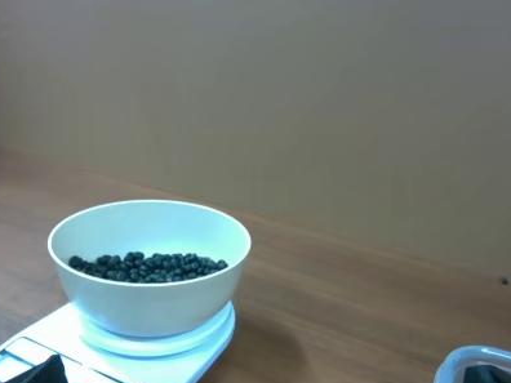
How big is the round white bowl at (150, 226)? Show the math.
True size: about 13.3 cm
Opposite edges: (57, 268), (241, 268)
Size in the image = 241 - 57 = 184 px
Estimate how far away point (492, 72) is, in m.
0.500
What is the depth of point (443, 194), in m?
0.570
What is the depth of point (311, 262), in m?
0.568
